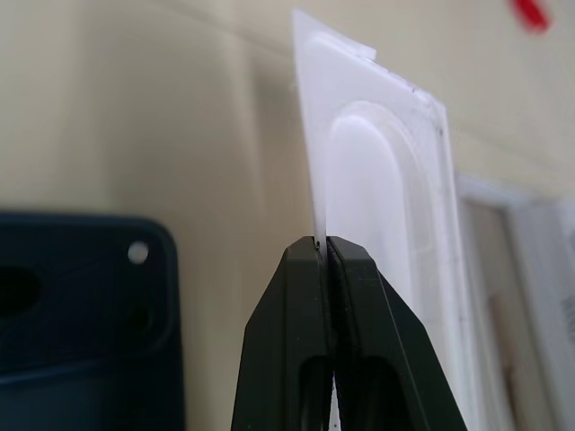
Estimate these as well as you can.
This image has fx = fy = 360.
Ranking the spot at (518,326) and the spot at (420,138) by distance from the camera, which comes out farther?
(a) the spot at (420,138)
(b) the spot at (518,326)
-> b
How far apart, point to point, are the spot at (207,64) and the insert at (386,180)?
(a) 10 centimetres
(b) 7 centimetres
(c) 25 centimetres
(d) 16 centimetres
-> a
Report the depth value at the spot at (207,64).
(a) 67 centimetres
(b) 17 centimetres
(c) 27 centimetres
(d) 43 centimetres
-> b
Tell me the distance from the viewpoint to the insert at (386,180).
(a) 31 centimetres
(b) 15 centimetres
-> b
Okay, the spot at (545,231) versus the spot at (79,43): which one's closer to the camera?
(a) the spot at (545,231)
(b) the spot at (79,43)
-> b
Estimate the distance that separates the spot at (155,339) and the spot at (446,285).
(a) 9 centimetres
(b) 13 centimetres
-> b
